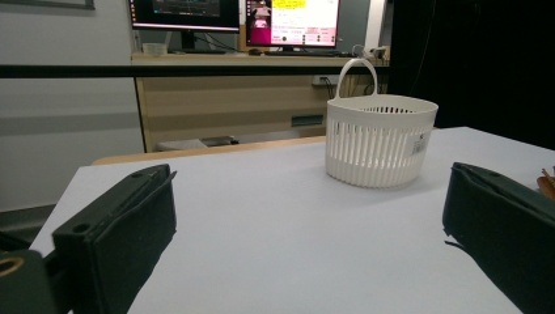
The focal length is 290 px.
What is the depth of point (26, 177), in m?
1.208
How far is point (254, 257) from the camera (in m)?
0.244
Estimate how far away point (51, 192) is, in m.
1.269
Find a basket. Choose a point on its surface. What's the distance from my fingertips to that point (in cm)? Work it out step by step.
Where the fingertips would meet: at (302, 175), depth ≈ 11.4 cm
Basket: at (380, 124), depth ≈ 33.6 cm
Ahead = object depth - fingertip depth = 33.6 - 11.4 = 22.2 cm
Right of the fingertips ≈ 11.1 cm
Down from the fingertips ≈ -4.6 cm
Distance = √(ahead² + right² + down²) = √(22.2² + 11.1² + (-4.6)²) = 25.2 cm
